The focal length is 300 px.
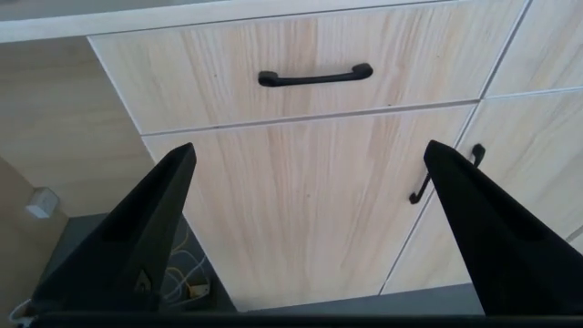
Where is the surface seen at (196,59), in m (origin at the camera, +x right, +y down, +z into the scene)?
(-0.103, -0.113, 0.324)

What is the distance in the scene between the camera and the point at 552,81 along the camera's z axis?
38.2 cm

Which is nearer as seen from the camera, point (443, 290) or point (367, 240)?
point (367, 240)

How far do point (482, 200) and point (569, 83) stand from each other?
447mm

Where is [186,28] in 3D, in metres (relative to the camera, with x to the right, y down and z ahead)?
(-0.104, -0.134, 0.295)

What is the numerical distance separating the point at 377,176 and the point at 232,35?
1.043ft

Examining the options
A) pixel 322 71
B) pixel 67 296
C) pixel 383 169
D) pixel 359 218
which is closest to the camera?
pixel 67 296

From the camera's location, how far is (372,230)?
628 millimetres

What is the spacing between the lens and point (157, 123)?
0.386 meters

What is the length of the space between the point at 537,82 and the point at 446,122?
0.384 feet

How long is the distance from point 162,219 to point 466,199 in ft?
0.310

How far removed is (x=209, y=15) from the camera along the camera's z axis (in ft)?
0.943

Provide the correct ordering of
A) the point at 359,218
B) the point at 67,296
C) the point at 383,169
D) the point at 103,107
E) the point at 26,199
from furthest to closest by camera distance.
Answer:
the point at 26,199, the point at 103,107, the point at 359,218, the point at 383,169, the point at 67,296

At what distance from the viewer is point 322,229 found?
60.3cm

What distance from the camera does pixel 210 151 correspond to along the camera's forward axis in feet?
1.430

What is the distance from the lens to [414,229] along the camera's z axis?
0.632 m

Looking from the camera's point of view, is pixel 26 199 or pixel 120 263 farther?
pixel 26 199

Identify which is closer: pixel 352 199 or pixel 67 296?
pixel 67 296

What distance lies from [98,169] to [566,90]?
1218 millimetres

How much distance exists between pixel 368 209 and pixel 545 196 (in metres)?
0.367

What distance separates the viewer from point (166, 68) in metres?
0.327

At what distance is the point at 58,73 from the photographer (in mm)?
750

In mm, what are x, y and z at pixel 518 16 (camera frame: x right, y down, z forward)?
(249, -158, 318)
